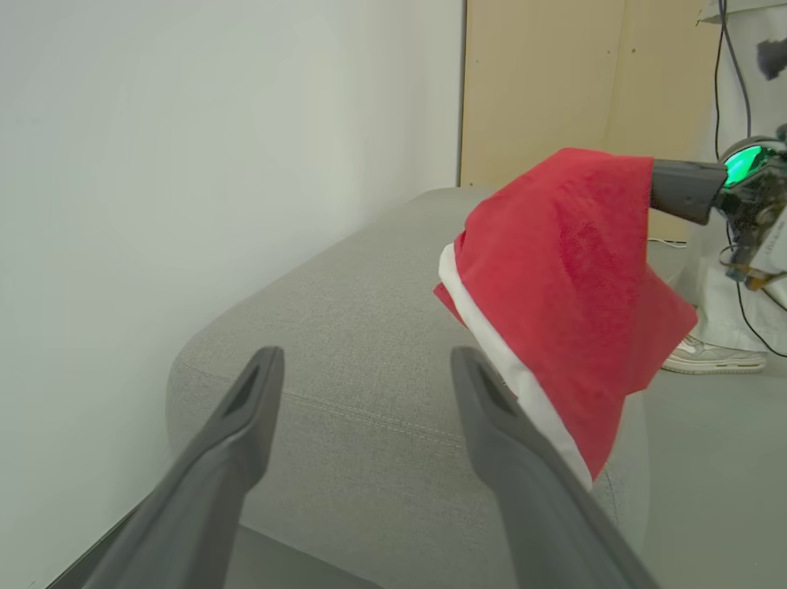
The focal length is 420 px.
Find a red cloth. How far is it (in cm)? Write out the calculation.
Position in the image: (590, 318)
Edge pixels: (524, 174), (656, 369)
Apparent span = √((656 − 524)² + (369 − 174)²) = 235 px
Real span ≈ 13.4 cm
Depth = focal length × real span / apparent span = 420 × 13.4 / 235 = 23.9 cm
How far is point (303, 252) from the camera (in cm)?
92.8
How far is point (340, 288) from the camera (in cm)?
58.9
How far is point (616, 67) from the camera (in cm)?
137.6
